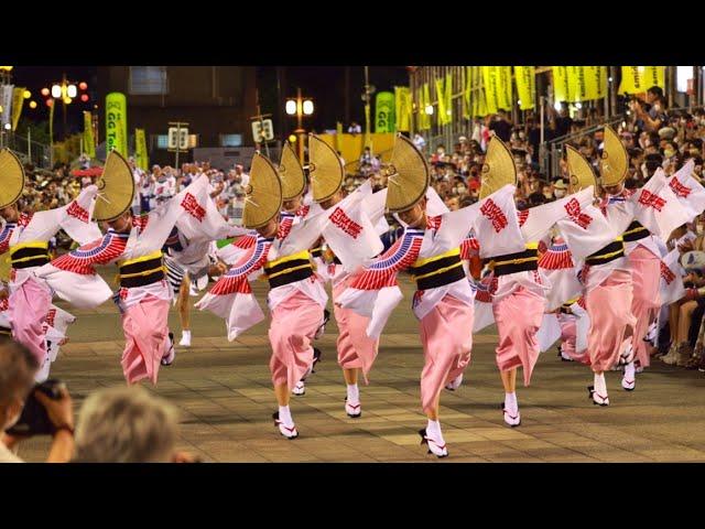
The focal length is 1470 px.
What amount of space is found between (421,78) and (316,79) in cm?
1213

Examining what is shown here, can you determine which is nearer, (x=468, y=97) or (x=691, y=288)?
(x=691, y=288)

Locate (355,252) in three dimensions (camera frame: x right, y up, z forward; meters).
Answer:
(0.02, 0.08, 10.73)

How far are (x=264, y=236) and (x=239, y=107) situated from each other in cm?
5850

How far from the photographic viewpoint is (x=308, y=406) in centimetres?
1200

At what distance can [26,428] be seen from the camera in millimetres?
4582

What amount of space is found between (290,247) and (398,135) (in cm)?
144

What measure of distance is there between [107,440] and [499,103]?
27551 millimetres

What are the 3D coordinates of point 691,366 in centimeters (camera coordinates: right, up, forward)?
(318, -96, 1377)

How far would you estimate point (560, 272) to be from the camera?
12.4 meters

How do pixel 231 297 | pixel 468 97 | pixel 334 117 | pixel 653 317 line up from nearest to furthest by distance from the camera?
pixel 231 297 < pixel 653 317 < pixel 468 97 < pixel 334 117

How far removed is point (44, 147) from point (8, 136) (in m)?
6.10

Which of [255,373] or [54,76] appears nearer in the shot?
[255,373]

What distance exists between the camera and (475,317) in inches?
453

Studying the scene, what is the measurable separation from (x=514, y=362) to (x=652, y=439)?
4.07 feet

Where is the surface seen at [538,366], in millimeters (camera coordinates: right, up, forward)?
(1822, -1000, 14398)

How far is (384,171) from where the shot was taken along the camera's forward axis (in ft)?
34.0

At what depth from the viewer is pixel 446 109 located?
143 ft

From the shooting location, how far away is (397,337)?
56.0ft

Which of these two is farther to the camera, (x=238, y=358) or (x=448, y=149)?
(x=448, y=149)

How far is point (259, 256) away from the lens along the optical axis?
10.9 m

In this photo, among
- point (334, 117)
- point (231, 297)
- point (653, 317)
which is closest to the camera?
point (231, 297)

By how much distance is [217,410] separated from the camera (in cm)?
1170
